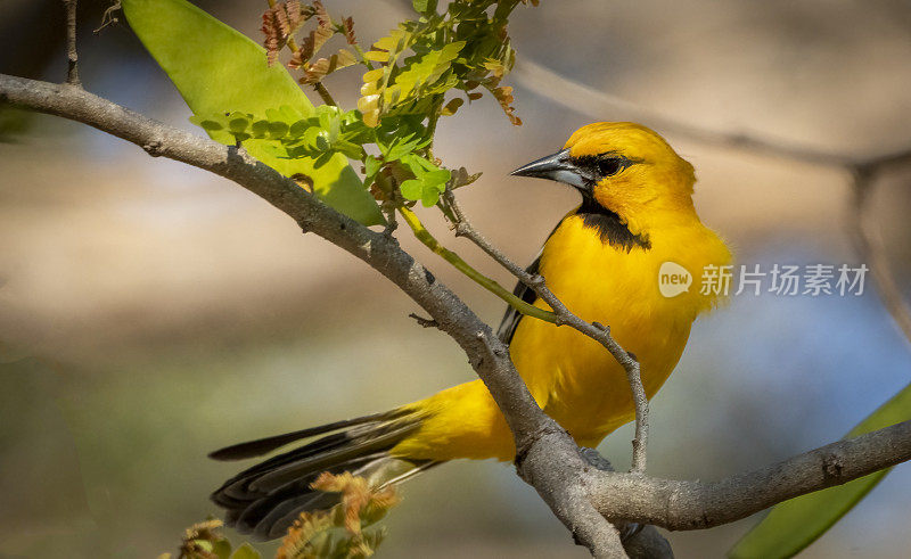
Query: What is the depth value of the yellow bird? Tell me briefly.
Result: 39.1 cm from the camera.
